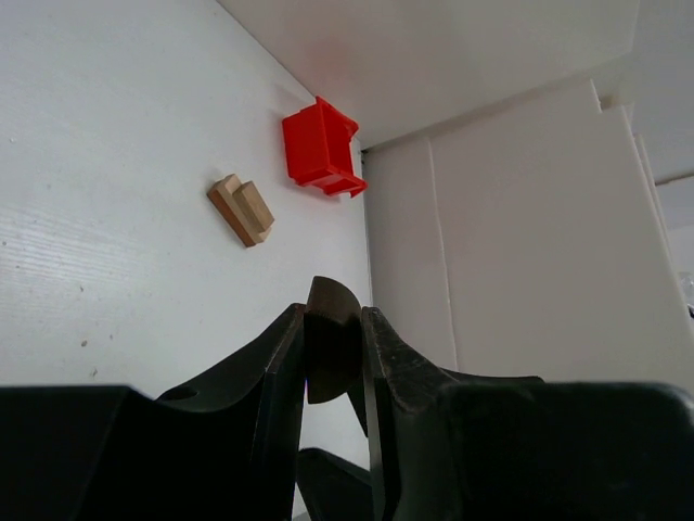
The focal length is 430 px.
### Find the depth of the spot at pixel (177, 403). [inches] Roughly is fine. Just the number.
3

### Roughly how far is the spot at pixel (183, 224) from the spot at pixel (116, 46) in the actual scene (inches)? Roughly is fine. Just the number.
8

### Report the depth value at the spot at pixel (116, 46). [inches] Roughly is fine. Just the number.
17

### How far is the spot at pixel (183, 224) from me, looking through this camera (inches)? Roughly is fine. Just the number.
18

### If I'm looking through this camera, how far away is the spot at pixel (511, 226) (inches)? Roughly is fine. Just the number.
32

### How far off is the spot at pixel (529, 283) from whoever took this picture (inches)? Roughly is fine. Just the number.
31

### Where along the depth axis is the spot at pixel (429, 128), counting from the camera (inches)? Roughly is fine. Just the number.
37

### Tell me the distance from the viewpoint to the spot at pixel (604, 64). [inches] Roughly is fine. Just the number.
30

